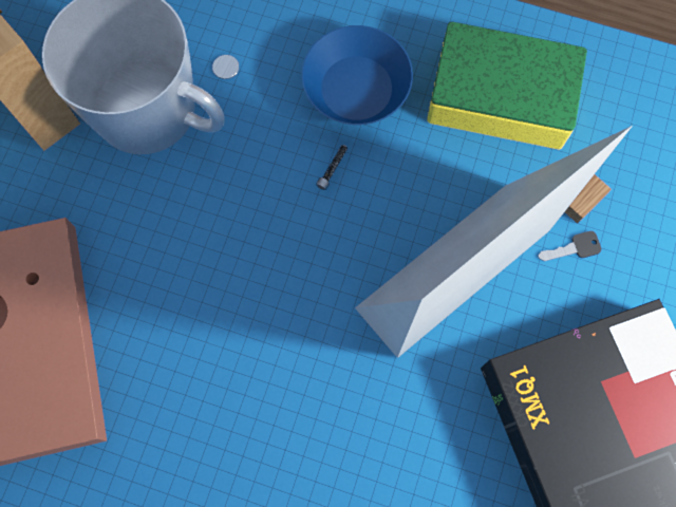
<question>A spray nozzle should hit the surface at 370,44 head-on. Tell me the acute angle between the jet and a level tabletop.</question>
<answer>32°</answer>
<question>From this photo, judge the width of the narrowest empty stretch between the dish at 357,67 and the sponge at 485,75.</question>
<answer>1.7 cm</answer>
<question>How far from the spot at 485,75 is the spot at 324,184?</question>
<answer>14.3 cm</answer>
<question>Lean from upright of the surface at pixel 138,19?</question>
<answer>6°</answer>
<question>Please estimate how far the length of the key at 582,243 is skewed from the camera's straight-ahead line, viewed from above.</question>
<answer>75°</answer>
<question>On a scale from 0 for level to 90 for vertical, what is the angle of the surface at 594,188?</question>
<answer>0°</answer>
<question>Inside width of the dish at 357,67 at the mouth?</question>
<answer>8.2 cm</answer>
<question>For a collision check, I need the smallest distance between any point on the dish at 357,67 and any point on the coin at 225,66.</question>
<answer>5.9 cm</answer>
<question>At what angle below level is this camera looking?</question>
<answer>73°</answer>
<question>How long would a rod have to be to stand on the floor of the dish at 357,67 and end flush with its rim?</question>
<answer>2.1 cm</answer>
